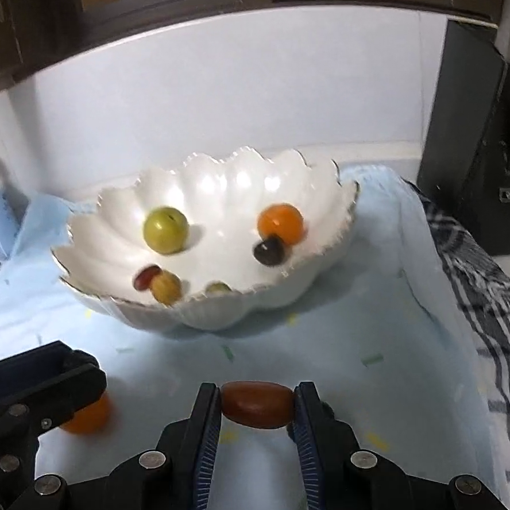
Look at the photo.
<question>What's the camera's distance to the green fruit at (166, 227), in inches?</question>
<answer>Estimated at 13.2 inches.</answer>
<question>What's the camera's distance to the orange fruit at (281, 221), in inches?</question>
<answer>Estimated at 12.8 inches.</answer>
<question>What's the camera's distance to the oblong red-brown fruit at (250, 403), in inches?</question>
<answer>Estimated at 4.6 inches.</answer>
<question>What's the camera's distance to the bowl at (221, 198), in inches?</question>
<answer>Estimated at 16.2 inches.</answer>
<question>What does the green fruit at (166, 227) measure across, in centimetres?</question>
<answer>That'd be about 4.7 centimetres.</answer>
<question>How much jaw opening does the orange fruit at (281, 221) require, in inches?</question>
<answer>Best guess: 1.7 inches.</answer>
